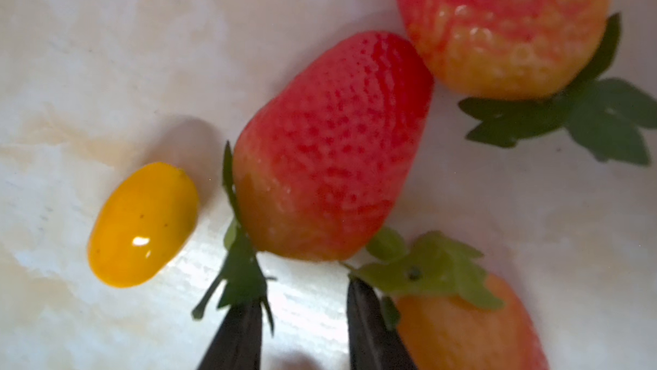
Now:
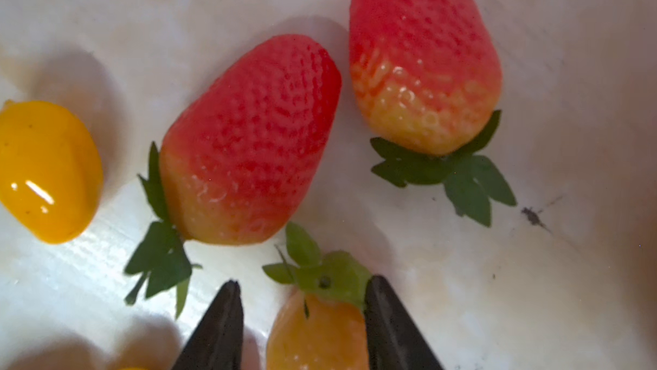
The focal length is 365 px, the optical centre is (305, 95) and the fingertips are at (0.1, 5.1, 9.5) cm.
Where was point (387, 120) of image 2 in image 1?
[467, 73]
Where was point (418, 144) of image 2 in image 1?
[516, 89]
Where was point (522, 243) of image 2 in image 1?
out of view
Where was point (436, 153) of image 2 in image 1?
[544, 93]
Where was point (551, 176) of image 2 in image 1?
out of view
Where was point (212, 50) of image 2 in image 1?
[263, 68]
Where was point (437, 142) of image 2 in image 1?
[540, 79]
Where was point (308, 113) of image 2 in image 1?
[389, 104]
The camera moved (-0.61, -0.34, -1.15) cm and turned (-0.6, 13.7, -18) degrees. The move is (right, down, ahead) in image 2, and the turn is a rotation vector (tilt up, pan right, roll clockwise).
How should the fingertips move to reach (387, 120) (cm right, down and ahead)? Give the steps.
In image 1: (467, 73)
Lens distortion: small
Without the rotation = (467, 73) rotated by (0.6, -13.7, 18) degrees = (372, 105)
Shift in x = 372 - 387 = -15 px
Pixels from centre = 372 - 305 = 67 px
Depth = (focal length * move right - pixels from centre * move ahead) / shift = (365 * (-0.61) - 67 * (-1.15)) / (-15) = (-222.65 - (-77.05)) / (-15) = -145.6 / (-15) = 9.7 cm
Right of the camera = (x - centre x) * depth / focal length = (387 - 305) * 9.7 / 365 = 2.2 cm
Down from the camera = (y - centre y) * depth / focal length = (120 - 95) * 9.7 / 365 = 0.7 cm
From the fingertips = (right, down, depth) - fingertips = (2.2, 0.7, 9.7) - (0.1, 5.1, 9.5) = (2.1, -4.4, 0.2) cm
Between the fingers? no
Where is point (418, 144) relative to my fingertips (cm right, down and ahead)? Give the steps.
In image 1: (516, 89)
Lens distortion: small, but non-square pixels can throw off triangulation
Depth by eye ~ 10.5 cm
Right of the camera = (x - centre x) * depth / focal length = (418 - 305) * 10.5 / 365 = 3.3 cm
Down from the camera = (y - centre y) * depth / focal length = (144 - 95) * 10.5 / 365 = 1.4 cm
From the fingertips = (right, down, depth) - fingertips = (3.3, 1.4, 10.5) - (0.1, 5.1, 9.5) = (3.2, -3.7, 1.0) cm
Between the fingers? no
